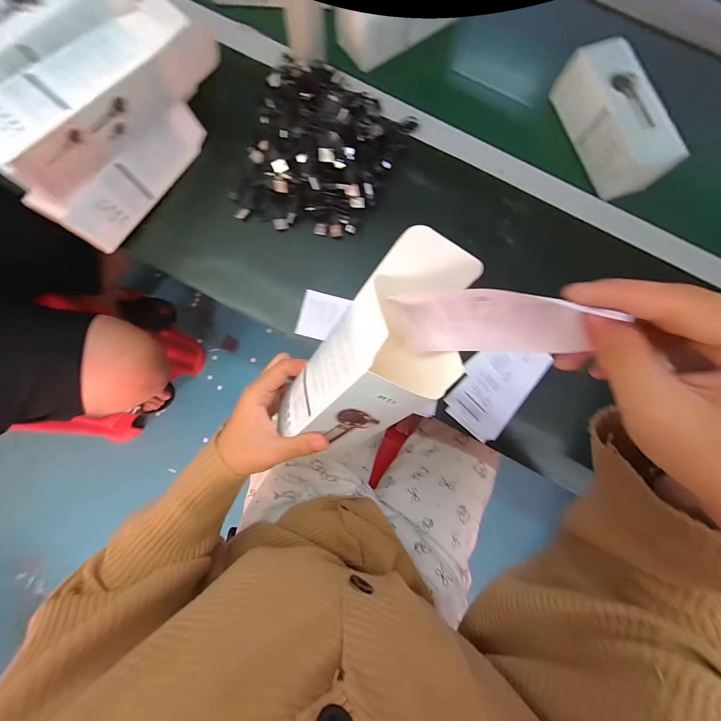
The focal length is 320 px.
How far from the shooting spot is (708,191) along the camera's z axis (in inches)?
30.29

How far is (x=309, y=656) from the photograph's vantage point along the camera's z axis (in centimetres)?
20.0

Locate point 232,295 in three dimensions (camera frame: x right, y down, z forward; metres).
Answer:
(-0.154, -0.079, 0.382)

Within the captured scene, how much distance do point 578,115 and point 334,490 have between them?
1.905 feet

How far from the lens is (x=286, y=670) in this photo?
189 mm

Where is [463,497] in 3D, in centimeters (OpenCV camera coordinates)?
(15.5, 20.5, 47.4)

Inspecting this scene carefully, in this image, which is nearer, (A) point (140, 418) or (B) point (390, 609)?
(B) point (390, 609)

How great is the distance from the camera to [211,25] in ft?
1.252

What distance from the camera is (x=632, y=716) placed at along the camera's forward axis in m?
0.194

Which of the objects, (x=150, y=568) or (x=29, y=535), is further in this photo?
(x=29, y=535)

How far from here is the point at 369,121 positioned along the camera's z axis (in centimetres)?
38.7

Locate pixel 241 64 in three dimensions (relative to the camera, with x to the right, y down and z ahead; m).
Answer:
(-0.152, -0.376, 0.401)

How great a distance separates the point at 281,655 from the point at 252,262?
37.0cm

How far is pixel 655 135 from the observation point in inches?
13.58

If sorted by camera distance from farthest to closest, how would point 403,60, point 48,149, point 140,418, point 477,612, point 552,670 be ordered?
point 140,418
point 403,60
point 477,612
point 48,149
point 552,670

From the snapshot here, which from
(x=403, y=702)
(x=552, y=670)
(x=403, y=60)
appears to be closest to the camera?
(x=403, y=702)

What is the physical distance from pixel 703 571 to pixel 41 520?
5.271ft

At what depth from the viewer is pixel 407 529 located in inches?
17.41

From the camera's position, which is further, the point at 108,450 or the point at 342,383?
the point at 108,450

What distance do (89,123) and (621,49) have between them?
57.8 cm

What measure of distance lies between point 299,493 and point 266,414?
0.216 m

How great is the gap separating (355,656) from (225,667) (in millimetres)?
80

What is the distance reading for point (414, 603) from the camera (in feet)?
0.881
